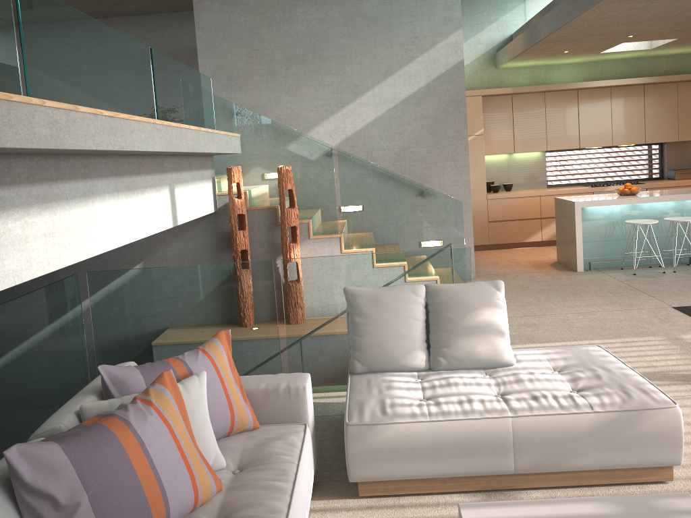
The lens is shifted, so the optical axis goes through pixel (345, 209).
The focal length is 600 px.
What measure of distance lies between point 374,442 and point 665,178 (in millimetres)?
9149

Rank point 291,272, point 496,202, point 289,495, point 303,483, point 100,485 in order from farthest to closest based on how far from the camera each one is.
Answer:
point 496,202
point 291,272
point 303,483
point 289,495
point 100,485

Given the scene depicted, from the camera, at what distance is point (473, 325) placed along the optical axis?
3420 mm

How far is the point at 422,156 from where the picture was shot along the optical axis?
750cm

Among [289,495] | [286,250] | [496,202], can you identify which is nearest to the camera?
[289,495]

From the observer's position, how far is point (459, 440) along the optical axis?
2.81m

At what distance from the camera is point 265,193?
6.27 m

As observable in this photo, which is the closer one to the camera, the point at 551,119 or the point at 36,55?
the point at 36,55

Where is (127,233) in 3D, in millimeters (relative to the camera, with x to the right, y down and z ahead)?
(-1405, 160, 3850)

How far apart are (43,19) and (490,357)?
9.56 ft

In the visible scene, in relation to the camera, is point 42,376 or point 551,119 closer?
point 42,376

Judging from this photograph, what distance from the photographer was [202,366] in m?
2.70

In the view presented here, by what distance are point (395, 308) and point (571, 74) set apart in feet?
25.9

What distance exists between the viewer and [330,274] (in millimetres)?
4169

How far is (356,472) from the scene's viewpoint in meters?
2.84

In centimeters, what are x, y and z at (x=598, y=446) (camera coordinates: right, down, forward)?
(118, 111, 279)

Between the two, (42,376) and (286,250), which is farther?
(286,250)

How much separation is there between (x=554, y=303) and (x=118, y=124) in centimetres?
474

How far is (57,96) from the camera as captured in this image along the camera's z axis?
2906mm

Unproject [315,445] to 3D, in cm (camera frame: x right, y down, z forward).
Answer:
(-15, 120, 302)

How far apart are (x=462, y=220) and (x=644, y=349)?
2.16 m

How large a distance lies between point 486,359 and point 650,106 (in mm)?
7808

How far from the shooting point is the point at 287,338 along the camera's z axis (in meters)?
4.22
